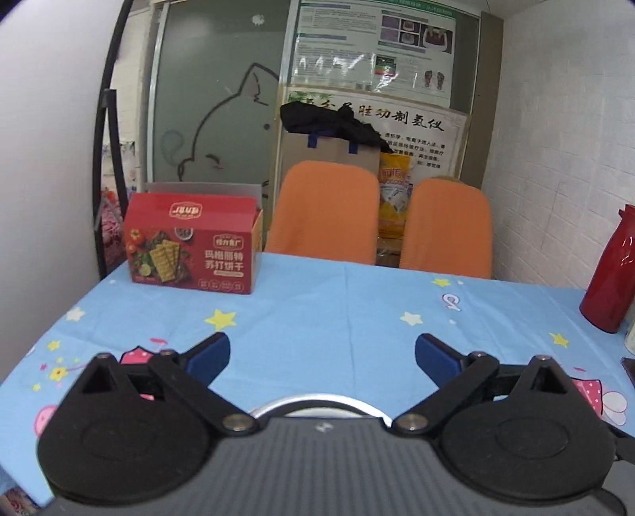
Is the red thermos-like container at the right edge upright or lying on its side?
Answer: Upright
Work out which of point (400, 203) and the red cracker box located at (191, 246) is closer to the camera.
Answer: the red cracker box located at (191, 246)
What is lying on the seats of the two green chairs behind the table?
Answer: The chairs are orange, and their seats are hidden.
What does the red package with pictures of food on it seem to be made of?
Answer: It seems to be made of printed cardboard.
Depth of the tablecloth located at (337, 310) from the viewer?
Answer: 0.463 metres
